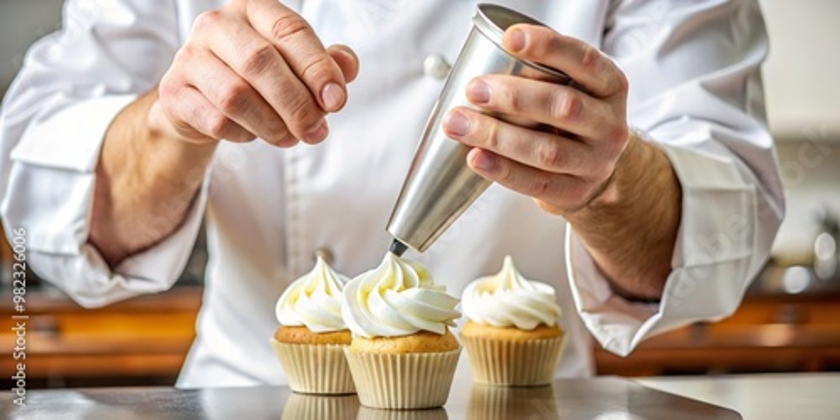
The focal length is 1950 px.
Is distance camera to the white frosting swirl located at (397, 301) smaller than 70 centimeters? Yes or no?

No

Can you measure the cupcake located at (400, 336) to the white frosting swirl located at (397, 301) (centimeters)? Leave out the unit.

2.1

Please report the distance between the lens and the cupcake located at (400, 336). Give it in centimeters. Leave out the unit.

108.5

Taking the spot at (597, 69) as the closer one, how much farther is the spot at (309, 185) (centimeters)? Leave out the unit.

27.5

